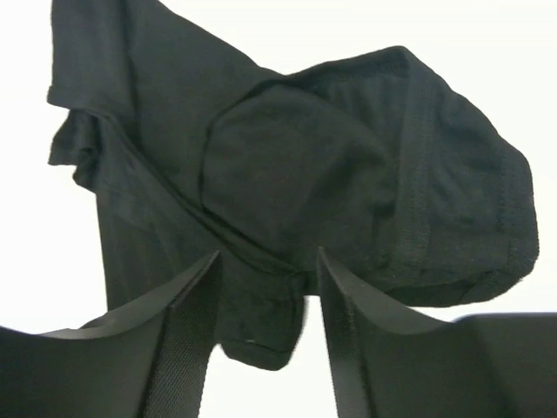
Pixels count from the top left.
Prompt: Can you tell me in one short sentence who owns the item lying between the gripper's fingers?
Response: I can't tell from the photo who owns it.

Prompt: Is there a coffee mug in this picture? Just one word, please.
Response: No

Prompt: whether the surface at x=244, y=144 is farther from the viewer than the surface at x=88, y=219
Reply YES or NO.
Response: NO

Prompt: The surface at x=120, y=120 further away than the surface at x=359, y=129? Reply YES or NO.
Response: YES

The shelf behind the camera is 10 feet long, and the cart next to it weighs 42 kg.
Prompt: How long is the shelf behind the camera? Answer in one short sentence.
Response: The shelf behind the camera is 10 feet long.

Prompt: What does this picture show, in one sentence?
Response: A crumpled piece of dark greenish-black fabric, apparently a garment, lies on a plain white surface, with two dark gripper fingers reaching in from the bottom edge.

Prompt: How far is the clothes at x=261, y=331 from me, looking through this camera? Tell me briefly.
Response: The depth at the clothes at x=261, y=331 is 0.216 meters.

